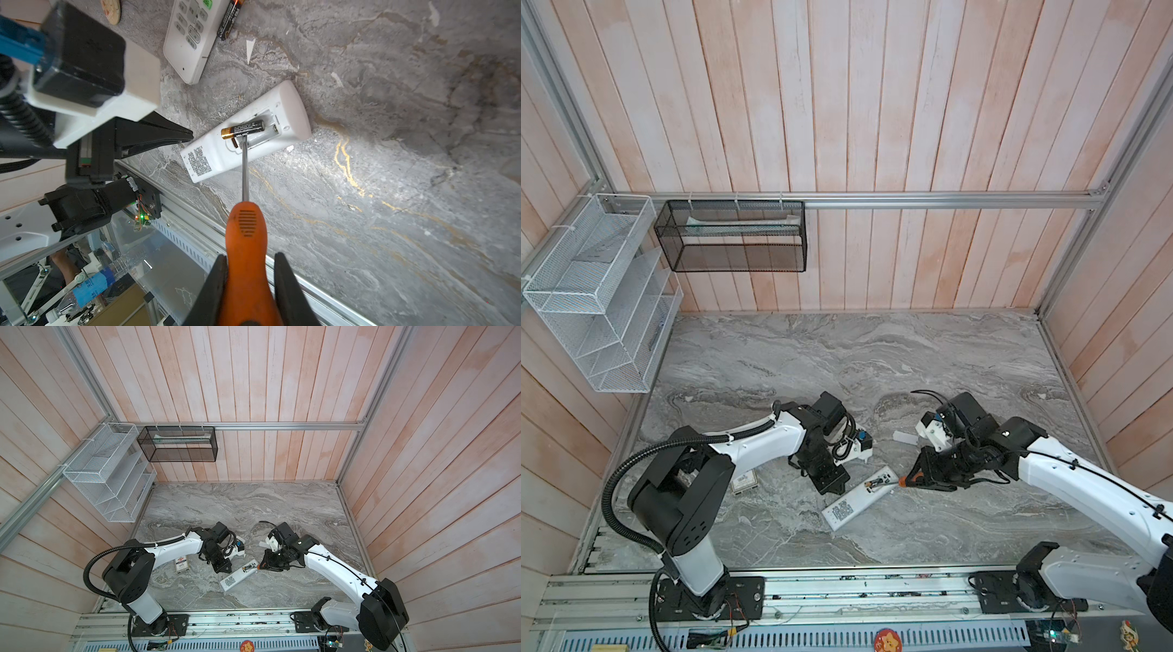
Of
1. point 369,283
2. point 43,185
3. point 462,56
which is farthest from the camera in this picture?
point 43,185

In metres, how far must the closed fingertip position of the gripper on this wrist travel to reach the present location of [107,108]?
0.106

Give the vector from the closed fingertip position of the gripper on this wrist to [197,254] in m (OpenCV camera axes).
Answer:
(-0.101, 0.123, 0.263)

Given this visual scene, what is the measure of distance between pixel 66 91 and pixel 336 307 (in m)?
0.286

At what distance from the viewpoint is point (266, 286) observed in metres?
0.072

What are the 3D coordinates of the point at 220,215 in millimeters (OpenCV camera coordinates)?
(-43, 79, 278)

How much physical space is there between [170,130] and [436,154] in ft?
0.708

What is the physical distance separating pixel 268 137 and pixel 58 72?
0.429 ft

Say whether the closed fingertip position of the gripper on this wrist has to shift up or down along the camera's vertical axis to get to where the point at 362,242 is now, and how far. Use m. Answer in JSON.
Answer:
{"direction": "down", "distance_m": 0.019}

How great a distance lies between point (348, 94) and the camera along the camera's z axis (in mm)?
136

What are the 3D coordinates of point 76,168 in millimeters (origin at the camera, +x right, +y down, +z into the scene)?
(-124, 5, 131)

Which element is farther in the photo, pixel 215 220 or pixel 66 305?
pixel 66 305

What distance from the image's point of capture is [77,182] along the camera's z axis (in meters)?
0.132

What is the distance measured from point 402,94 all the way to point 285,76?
0.085m

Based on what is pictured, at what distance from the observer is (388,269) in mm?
159

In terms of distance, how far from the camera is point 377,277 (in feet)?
0.547

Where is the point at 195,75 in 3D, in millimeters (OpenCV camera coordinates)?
(-59, -88, 202)

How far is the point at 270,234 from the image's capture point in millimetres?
228

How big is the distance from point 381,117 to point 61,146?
23.1 cm

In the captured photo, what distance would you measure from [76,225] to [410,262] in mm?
458

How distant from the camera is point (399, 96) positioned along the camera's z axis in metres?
0.120

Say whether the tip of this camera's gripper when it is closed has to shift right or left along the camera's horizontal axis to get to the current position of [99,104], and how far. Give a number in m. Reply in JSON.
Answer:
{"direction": "left", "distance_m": 0.078}

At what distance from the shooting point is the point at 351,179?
15.3cm

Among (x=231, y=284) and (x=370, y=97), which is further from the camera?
(x=370, y=97)

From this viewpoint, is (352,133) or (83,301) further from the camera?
(83,301)

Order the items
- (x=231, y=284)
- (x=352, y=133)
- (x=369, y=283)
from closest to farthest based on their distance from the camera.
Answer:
(x=231, y=284) < (x=352, y=133) < (x=369, y=283)

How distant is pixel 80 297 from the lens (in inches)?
22.29
